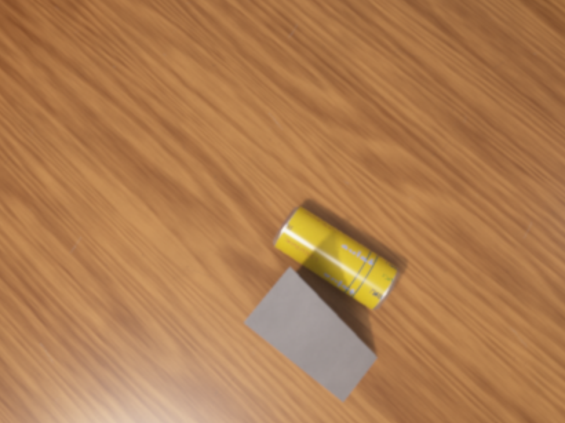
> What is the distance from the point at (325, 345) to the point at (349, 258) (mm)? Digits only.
95
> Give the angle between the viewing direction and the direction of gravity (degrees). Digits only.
11
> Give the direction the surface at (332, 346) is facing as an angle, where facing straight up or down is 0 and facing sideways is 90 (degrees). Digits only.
53
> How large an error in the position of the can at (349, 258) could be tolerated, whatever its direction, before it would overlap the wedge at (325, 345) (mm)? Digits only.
22
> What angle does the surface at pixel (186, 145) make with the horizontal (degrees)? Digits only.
0
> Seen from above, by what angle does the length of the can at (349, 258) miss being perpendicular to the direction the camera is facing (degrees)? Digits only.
33
